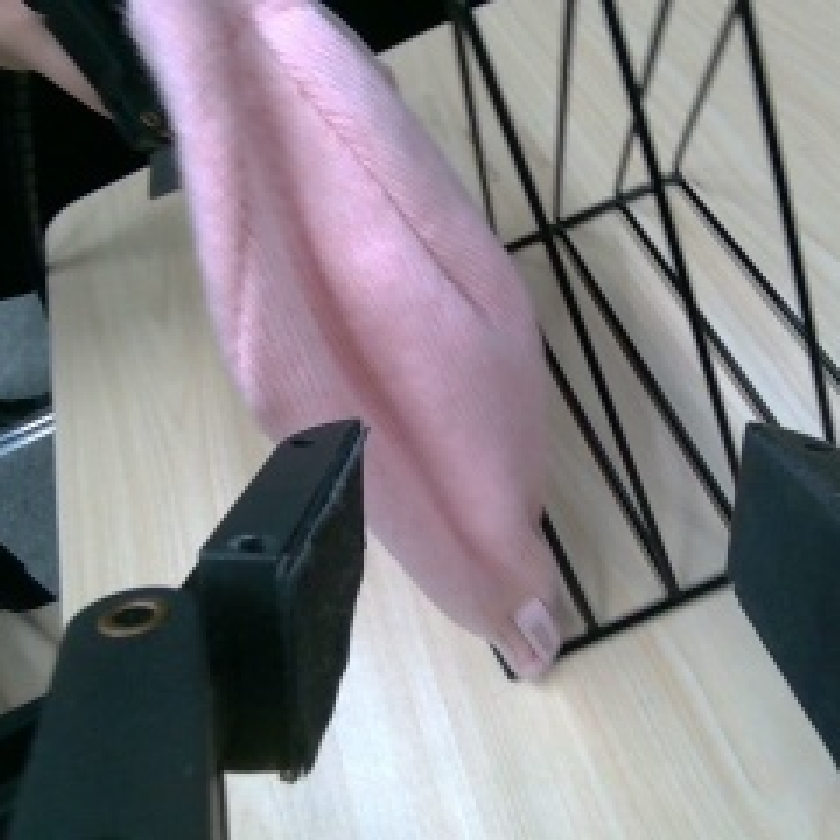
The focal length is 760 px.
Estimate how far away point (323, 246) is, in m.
0.162
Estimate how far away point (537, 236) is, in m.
0.363
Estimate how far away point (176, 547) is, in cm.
32.8
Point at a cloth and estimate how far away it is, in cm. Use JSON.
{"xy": [376, 320], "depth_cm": 16.7}
